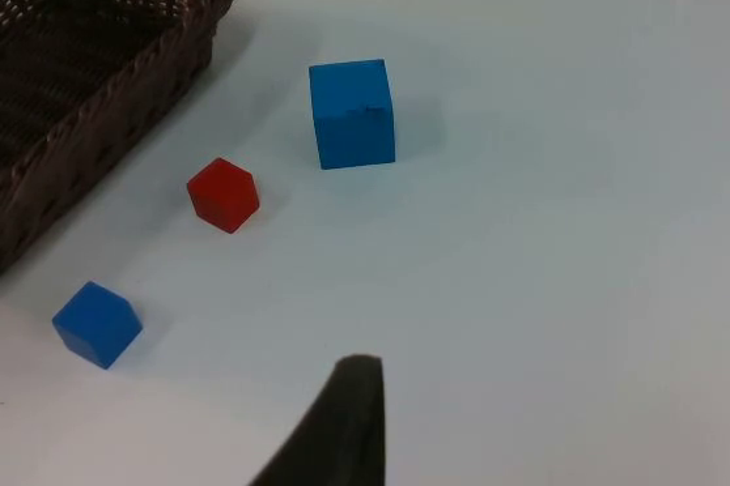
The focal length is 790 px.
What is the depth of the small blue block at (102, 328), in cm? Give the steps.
Physical size ~ 3.8 cm
Edges: (71, 300), (124, 349)
Apparent size = sqrt((124 - 71)**2 + (349 - 300)**2) = 72 px
Depth = focal length * physical size / apparent size = 790 * 3.8 / 72 = 41.7 cm
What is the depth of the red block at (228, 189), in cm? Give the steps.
Physical size ~ 4.1 cm
Edges: (201, 217), (247, 171)
Apparent size = sqrt((247 - 201)**2 + (217 - 171)**2) = 65 px
Depth = focal length * physical size / apparent size = 790 * 4.1 / 65 = 49.8 cm
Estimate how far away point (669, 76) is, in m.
0.576
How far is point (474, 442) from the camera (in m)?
0.397
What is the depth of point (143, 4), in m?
0.590
